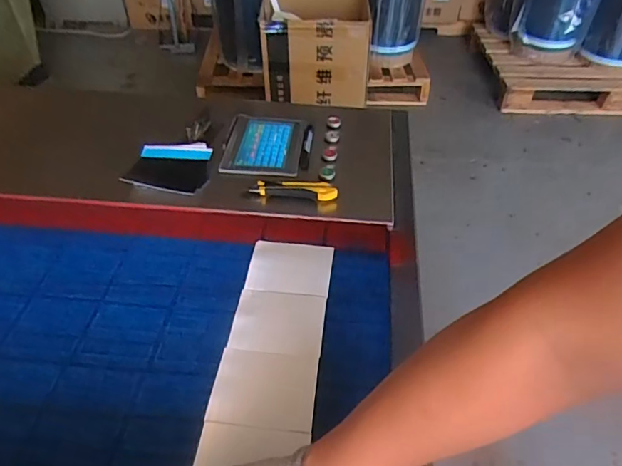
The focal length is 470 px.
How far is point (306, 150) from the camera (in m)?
0.895
